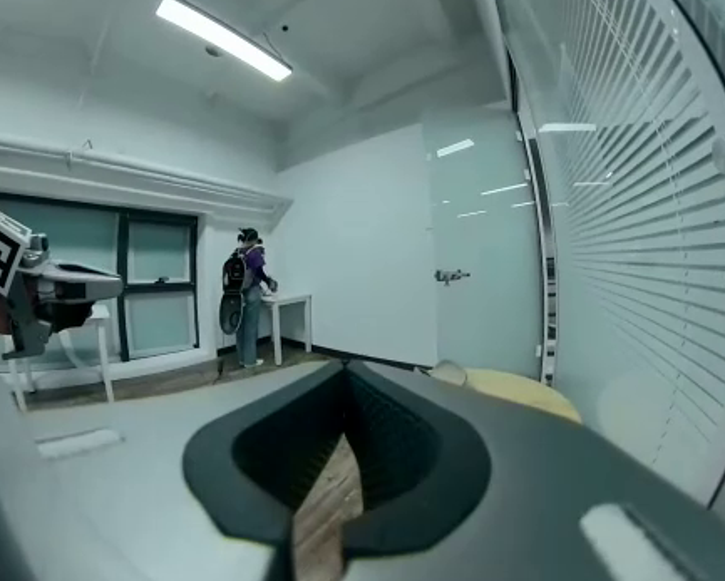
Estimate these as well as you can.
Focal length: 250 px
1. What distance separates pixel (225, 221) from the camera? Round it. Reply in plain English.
About 2.9 m from the camera.
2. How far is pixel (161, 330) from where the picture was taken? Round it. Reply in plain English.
Roughly 2.6 m from the viewpoint.
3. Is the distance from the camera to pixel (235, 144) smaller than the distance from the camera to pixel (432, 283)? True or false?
false
